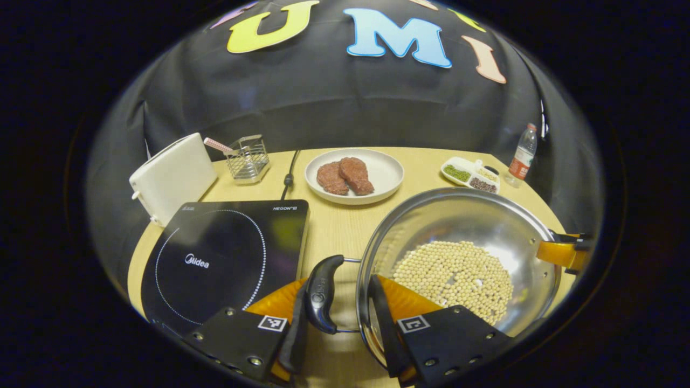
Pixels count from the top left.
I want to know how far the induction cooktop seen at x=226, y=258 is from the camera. 160 millimeters
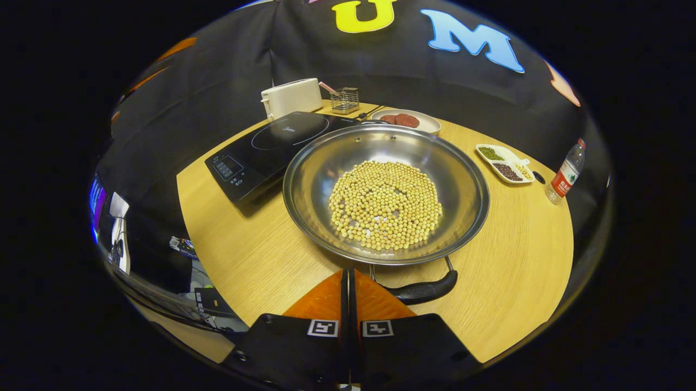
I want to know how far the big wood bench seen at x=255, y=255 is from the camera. 207 millimeters
